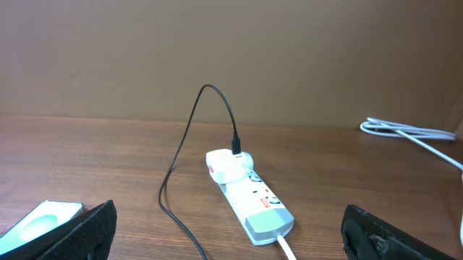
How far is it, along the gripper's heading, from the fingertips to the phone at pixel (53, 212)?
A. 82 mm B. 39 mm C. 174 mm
C
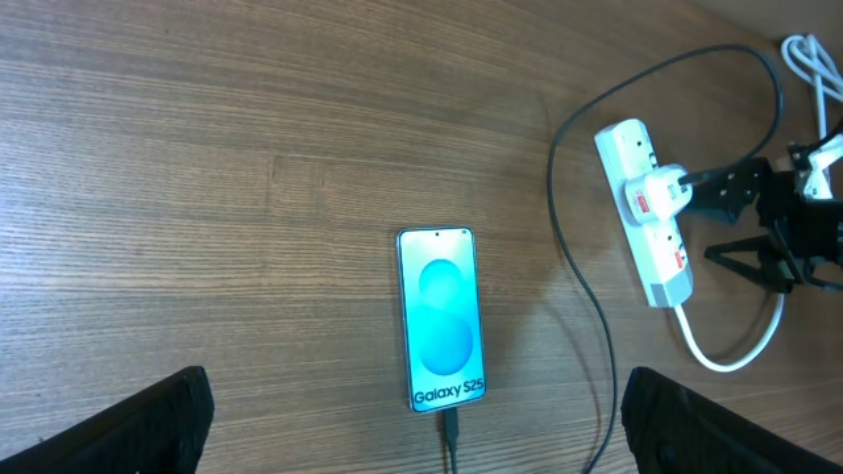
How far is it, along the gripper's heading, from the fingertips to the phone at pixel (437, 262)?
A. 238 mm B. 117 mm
A
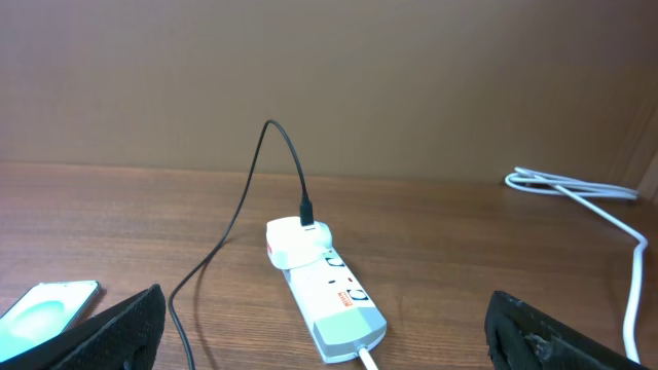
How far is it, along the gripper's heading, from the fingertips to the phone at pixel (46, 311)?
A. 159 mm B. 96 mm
A
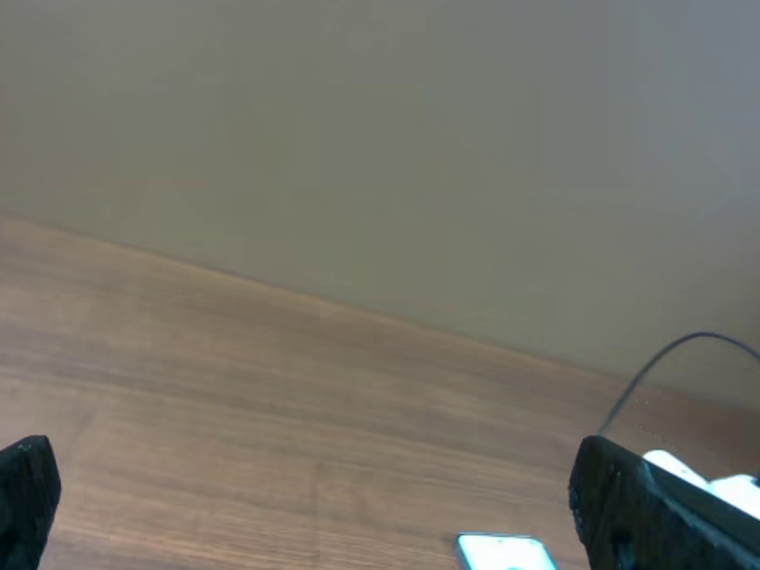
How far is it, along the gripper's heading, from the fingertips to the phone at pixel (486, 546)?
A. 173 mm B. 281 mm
A
